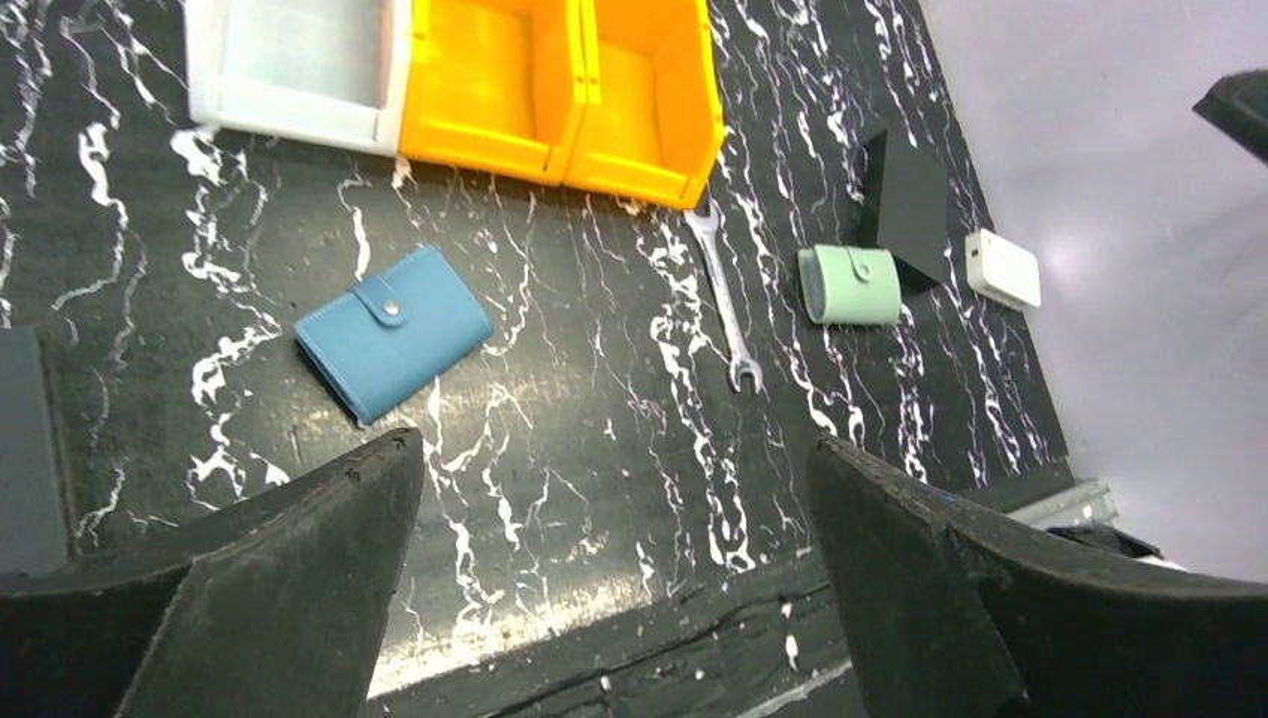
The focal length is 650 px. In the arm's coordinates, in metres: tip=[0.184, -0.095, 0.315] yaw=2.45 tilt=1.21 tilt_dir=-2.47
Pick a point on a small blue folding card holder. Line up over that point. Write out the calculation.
Small blue folding card holder: at (394, 332)
Where the gripper would land: (388, 509)
Offset right in the image ≈ -0.013 m
Offset up in the image ≈ 0.106 m
Image right, in the arm's axes = (cos(yaw), sin(yaw)) = (cos(2.45), sin(2.45)) = (-0.770, 0.638)
Image up, in the arm's axes = (-sin(yaw), cos(yaw)) = (-0.638, -0.770)
Move = offset right × image right + offset up × image up = -0.013 × (-0.770, 0.638) + 0.106 × (-0.638, -0.770) = (-0.058, -0.090) m
Goal = tip + move = (0.184, -0.095) + (-0.058, -0.090) = (0.126, -0.185) m
Distance to move = √((-0.058)² + (-0.090)²) = 0.107 m
Already lined up (within 0.02 m)? 0.107 ≥ 0.02, so no
